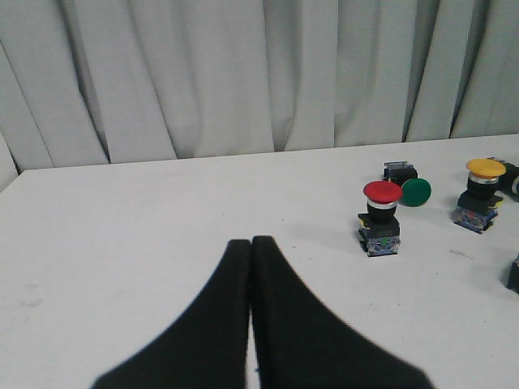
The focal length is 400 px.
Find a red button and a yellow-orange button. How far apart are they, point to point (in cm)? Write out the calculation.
Red button: pixel (383, 192), depth ≈ 40.7 cm
Yellow-orange button: pixel (483, 168), depth ≈ 43.6 cm
Gap in the image plane ≈ 12.0 cm
Depth gap = 43.6 − 40.7 = 2.9 cm
Straight-line distance = √(gap in the image plane² + depth gap²) = √(12.0² + 2.9²) = 12.3 cm
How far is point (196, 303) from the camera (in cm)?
8.4
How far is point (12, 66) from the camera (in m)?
0.586
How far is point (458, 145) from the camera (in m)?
0.672
